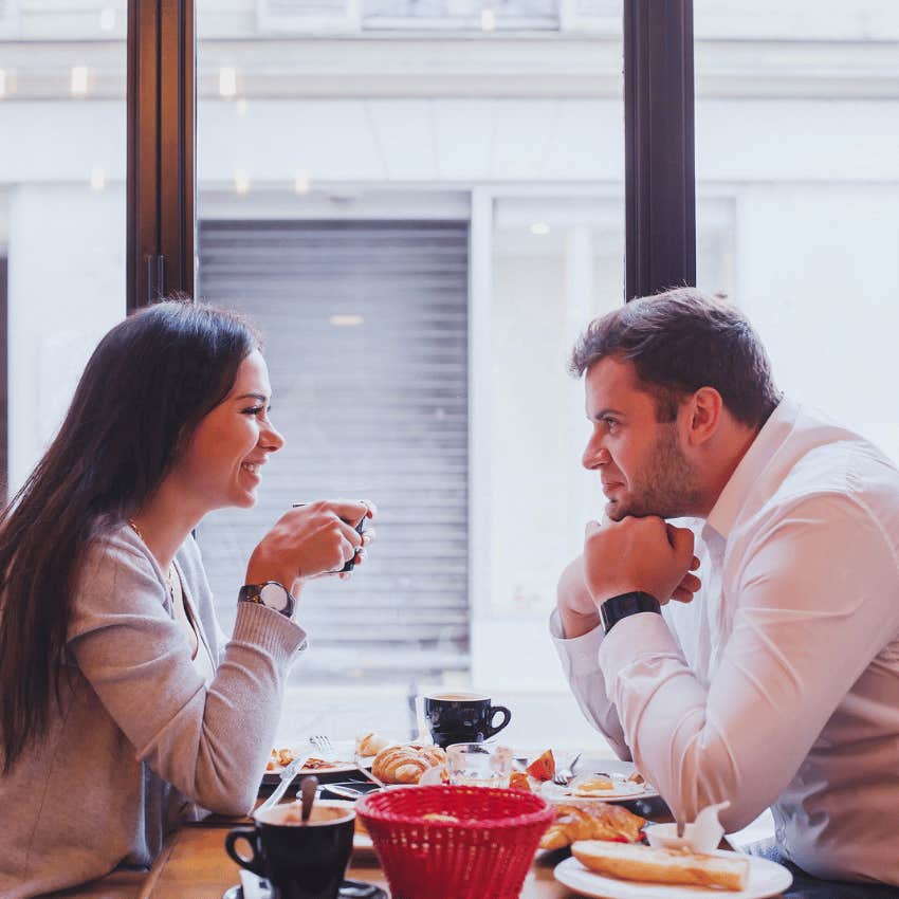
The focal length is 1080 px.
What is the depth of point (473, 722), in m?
1.688
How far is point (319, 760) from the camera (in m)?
1.623
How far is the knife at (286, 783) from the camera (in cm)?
151.4
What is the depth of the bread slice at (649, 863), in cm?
111.5
